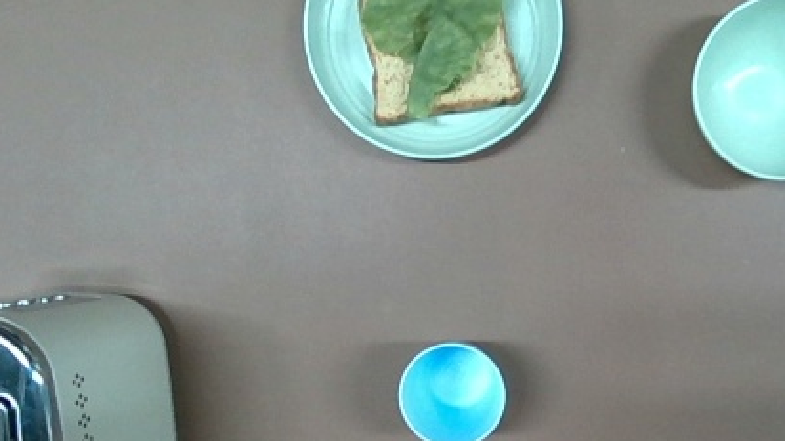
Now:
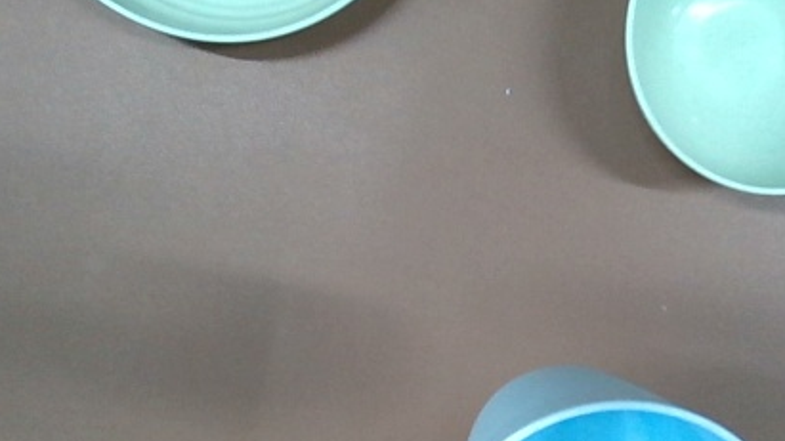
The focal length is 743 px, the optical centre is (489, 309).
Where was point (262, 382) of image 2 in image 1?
[503, 359]
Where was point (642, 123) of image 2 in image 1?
[710, 151]
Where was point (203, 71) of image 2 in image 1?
[437, 175]
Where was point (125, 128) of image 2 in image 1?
[395, 219]
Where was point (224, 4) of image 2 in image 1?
[445, 133]
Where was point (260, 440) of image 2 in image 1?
[508, 396]
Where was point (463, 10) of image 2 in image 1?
[587, 107]
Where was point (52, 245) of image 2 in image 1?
[361, 299]
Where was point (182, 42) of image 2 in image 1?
[424, 161]
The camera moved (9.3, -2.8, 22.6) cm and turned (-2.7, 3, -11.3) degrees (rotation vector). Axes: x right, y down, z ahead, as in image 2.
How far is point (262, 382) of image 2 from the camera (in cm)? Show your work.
In image 1: (503, 359)
Lens distortion: small
With the camera's turn undone = (503, 359) rotated by (2.7, -3, 11.3) degrees = (458, 322)
Disparity in x = 458 - 262 = 196 px
Pixels from centre = 458 - 489 = -31 px
Depth = (focal length * move right - pixels from centre * move ahead) / disparity = (743 * 9.3 - (-31) * 22.6) / 196 = (6909.9 - (-700.6)) / 196 = 7610.5 / 196 = 38.8 cm
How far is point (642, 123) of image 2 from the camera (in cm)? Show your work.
In image 1: (710, 151)
Lens distortion: small
With the camera's turn undone = (710, 151) rotated by (2.7, -3, 11.3) degrees = (700, 159)
Disparity in x = 700 - 642 = 58 px
Pixels from centre = 700 - 489 = 211 px
Depth = (focal length * move right - pixels from centre * move ahead) / disparity = (743 * 9.3 - 211 * 22.6) / 58 = (6909.9 - 4768.6) / 58 = 2141.3 / 58 = 36.9 cm
